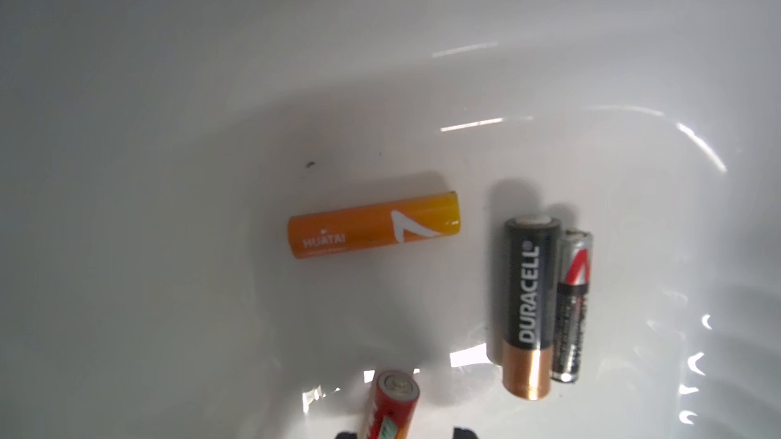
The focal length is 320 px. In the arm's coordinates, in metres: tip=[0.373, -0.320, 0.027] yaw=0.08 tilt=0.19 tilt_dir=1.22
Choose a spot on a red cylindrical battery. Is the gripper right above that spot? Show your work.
Red cylindrical battery: pixel (397, 392)
Going straight down, the gripper lands at: (405, 433)
Error right in the picture: about -0.002 m
Error up in the picture: about 0.012 m
Picture right, in the arm's axes = (cos(yaw), sin(yaw)) = (cos(0.08), sin(0.08)) = (0.997, 0.080)
Picture up, in the arm's axes = (-sin(yaw), cos(yaw)) = (-0.080, 0.997)
Move = error right * picture right + error up * picture up = -0.002 * (0.997, 0.080) + 0.012 * (-0.080, 0.997) = (-0.003, 0.012) m
Target = tip + move = (0.373, -0.320) + (-0.003, 0.012) = (0.370, -0.308) m
Distance to move = sqrt((-0.003)^2 + 0.012^2) = 0.012 m
Lined up (within 0.02 m)? 0.012 < 0.02, so yes
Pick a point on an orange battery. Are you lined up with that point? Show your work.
Orange battery: pixel (416, 218)
Going straight down, the gripper lands at: (405, 433)
Error right in the picture: about 0.004 m
Error up in the picture: about 0.060 m
Picture right, in the arm's axes = (cos(yaw), sin(yaw)) = (cos(0.08), sin(0.08)) = (0.997, 0.080)
Picture up, in the arm's axes = (-sin(yaw), cos(yaw)) = (-0.080, 0.997)
Move = error right * picture right + error up * picture up = 0.004 * (0.997, 0.080) + 0.060 * (-0.080, 0.997) = (-0.001, 0.060) m
Target = tip + move = (0.373, -0.320) + (-0.001, 0.060) = (0.372, -0.260) m
Distance to move = sqrt((-0.001)^2 + 0.060^2) = 0.060 m
Lined up (within 0.02 m)? 0.060 >= 0.02, so no
